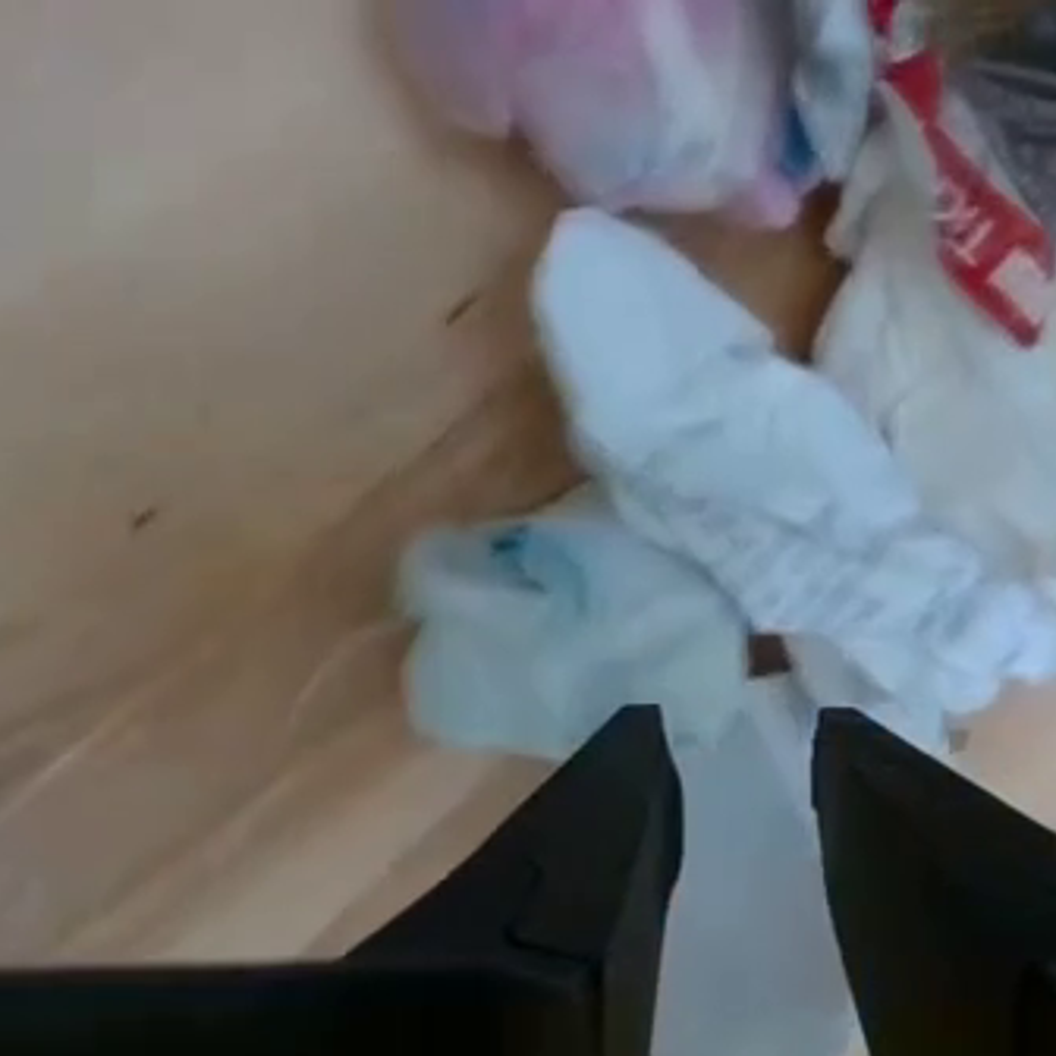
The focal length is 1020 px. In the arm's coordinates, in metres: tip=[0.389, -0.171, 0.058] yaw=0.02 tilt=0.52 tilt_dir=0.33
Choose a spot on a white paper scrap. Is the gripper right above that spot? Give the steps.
White paper scrap: at (762, 517)
Where the gripper would land: (681, 718)
Offset right in the picture: about 0.012 m
Offset up in the picture: about 0.023 m
Picture right, in the arm's axes = (cos(yaw), sin(yaw)) = (cos(0.02), sin(0.02)) = (1.000, 0.020)
Picture up, in the arm's axes = (-sin(yaw), cos(yaw)) = (-0.020, 1.000)
Move = offset right * picture right + offset up * picture up = 0.012 * (1.000, 0.020) + 0.023 * (-0.020, 1.000) = (0.012, 0.023) m
Goal = tip + move = (0.389, -0.171) + (0.012, 0.023) = (0.401, -0.148) m
Length of the move = sqrt(0.012^2 + 0.023^2) = 0.026 m
Lined up (within 0.02 m)? 0.026 >= 0.02, so no
